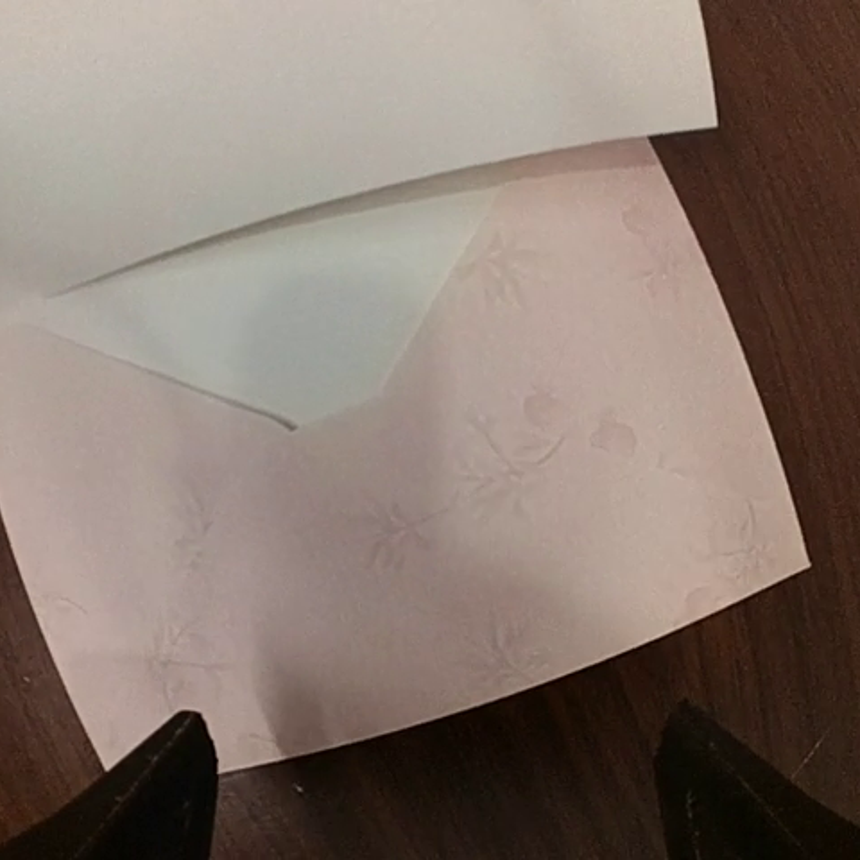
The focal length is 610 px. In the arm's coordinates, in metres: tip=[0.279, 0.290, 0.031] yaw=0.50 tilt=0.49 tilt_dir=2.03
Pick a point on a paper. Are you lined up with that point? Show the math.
Paper: pixel (556, 488)
Going straight down, the gripper lands at: (435, 709)
Gap right in the image ≈ 0.024 m
Gap up in the image ≈ 0.044 m
Image right, in the arm's axes = (cos(yaw), sin(yaw)) = (cos(0.50), sin(0.50)) = (0.878, 0.479)
Image up, in the arm's axes = (-sin(yaw), cos(yaw)) = (-0.479, 0.878)
Move = gap right × image right + gap up × image up = 0.024 × (0.878, 0.479) + 0.044 × (-0.479, 0.878) = (0.000, 0.050) m
Goal = tip + move = (0.279, 0.290) + (0.000, 0.050) = (0.279, 0.340) m
Distance to move = √(0.000² + 0.050²) = 0.050 m
Lined up (within 0.02 m)? 0.050 ≥ 0.02, so no
